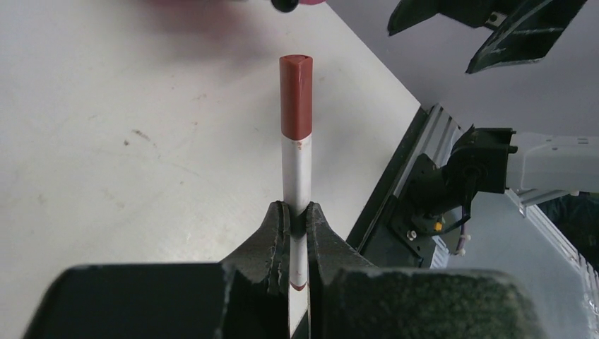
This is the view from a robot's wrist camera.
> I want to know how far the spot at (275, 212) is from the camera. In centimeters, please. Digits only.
12.2
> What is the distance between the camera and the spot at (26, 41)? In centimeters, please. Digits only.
26.7
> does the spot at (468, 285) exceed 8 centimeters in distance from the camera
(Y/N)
N
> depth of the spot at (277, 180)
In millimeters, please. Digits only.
349
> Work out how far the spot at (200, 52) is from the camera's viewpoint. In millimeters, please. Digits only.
373
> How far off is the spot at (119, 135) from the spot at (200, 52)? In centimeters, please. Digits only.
15.5
